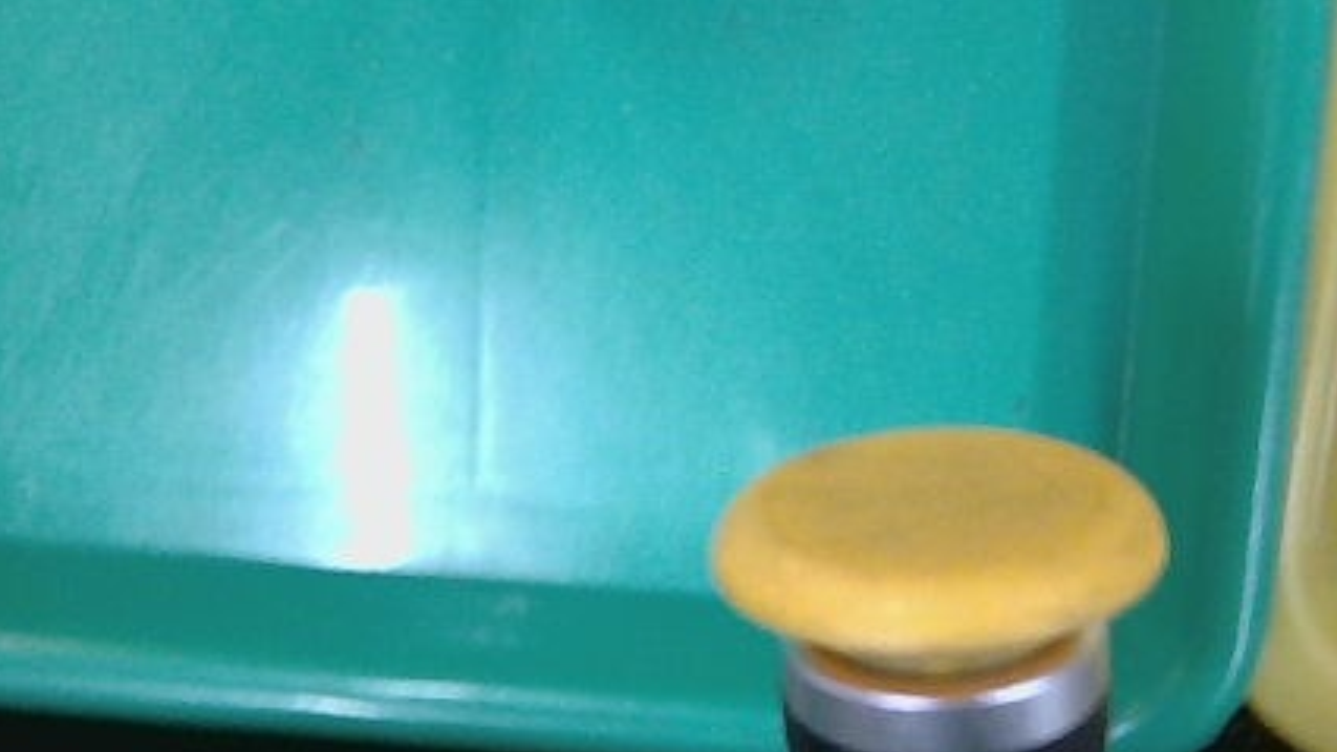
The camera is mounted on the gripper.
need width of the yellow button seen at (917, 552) 4.3 centimetres
